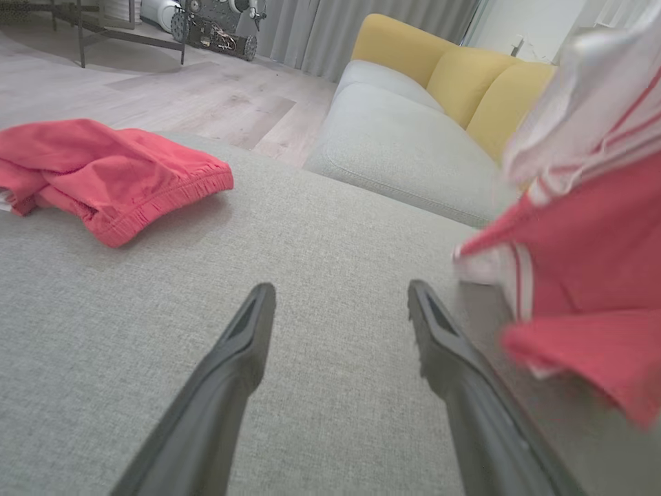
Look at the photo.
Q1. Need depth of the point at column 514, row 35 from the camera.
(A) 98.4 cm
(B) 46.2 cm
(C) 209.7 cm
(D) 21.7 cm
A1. C

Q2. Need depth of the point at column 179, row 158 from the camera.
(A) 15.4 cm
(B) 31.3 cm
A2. B

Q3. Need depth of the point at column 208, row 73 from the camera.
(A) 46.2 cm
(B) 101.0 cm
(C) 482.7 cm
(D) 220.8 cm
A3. D

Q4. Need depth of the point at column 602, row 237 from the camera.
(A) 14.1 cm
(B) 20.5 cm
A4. B

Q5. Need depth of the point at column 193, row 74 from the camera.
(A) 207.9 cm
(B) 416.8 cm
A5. A

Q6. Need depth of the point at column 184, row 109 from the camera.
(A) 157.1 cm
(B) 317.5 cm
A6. A

